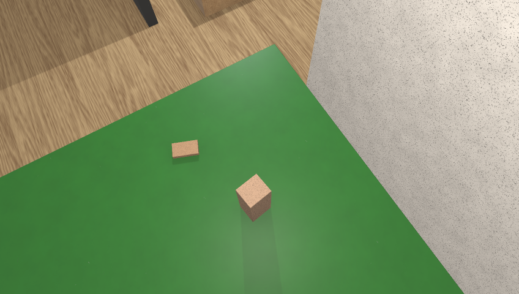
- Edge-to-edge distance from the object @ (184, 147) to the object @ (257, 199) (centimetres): 19.3
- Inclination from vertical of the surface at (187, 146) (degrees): 90
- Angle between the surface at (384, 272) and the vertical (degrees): 90
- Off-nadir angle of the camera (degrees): 23
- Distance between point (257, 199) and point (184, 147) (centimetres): 32.1
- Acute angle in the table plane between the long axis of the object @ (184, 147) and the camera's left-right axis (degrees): 9
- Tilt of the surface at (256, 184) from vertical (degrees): 90
